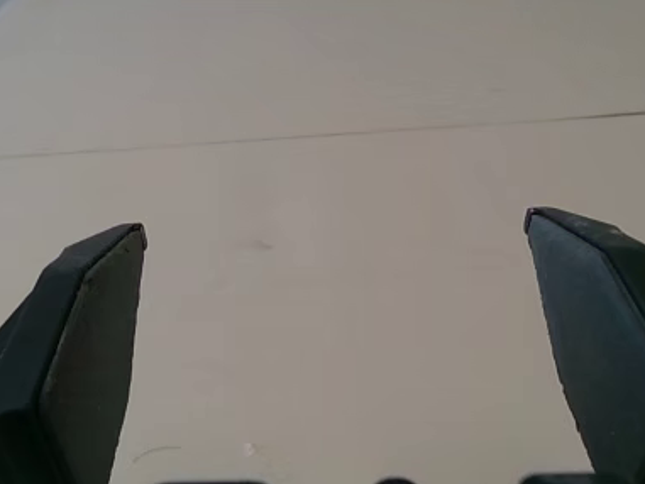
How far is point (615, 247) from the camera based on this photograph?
0.328ft

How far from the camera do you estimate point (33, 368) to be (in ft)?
0.269

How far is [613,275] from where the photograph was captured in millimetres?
95

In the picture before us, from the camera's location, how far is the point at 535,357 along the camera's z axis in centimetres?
27.3

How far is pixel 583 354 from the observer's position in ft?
0.337

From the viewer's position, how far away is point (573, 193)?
363 mm

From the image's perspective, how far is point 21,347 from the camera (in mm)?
85

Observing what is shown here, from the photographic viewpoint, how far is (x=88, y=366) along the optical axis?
0.309ft

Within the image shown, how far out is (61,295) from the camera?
94 millimetres
